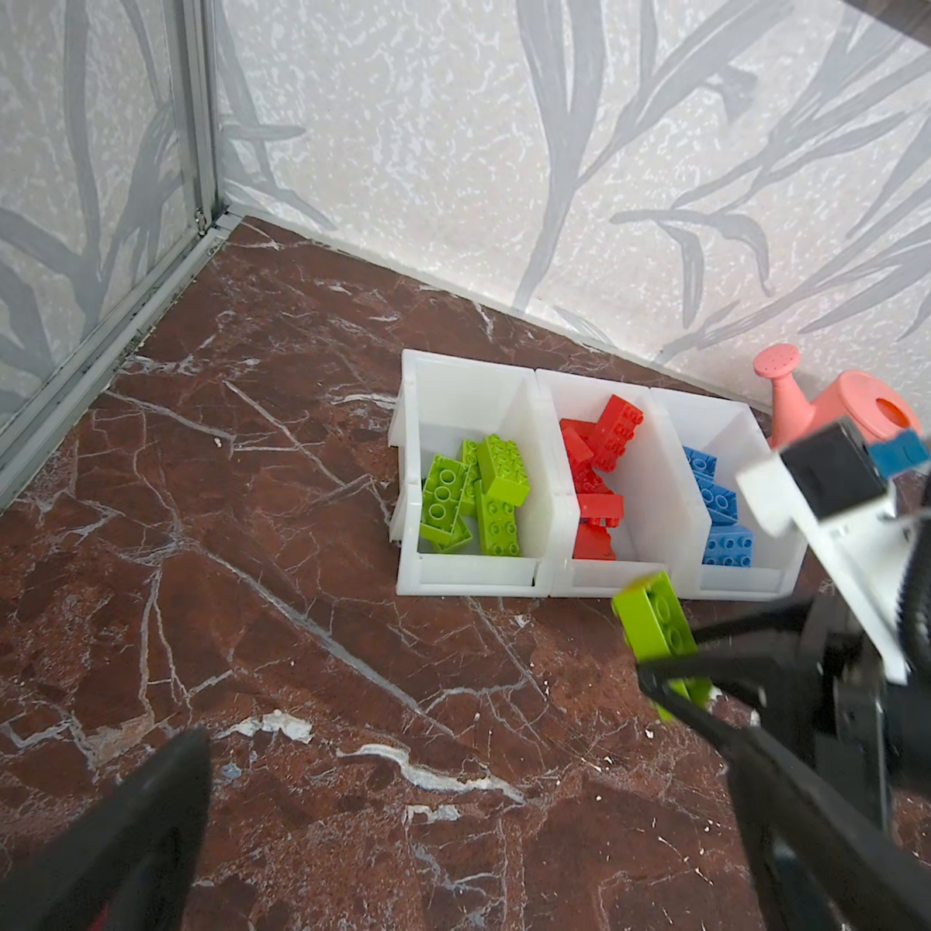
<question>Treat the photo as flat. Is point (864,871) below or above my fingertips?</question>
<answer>below</answer>
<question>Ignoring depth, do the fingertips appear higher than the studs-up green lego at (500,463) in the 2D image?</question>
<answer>no</answer>
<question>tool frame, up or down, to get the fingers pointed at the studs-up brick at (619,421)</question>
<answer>down</answer>
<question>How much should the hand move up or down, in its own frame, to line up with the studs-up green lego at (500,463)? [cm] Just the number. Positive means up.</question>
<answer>-10.2</answer>
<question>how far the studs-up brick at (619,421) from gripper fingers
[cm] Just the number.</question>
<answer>41.8</answer>
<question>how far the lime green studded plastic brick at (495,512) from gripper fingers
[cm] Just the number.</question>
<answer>34.0</answer>
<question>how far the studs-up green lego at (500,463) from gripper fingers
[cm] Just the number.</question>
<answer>33.4</answer>
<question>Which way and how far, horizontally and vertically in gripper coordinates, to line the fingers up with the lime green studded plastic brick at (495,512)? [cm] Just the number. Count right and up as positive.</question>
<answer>(2.7, -14.0)</answer>
